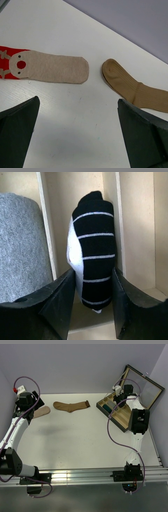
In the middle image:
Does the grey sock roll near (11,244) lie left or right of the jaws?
left

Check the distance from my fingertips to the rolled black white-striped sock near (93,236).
3.9 centimeters

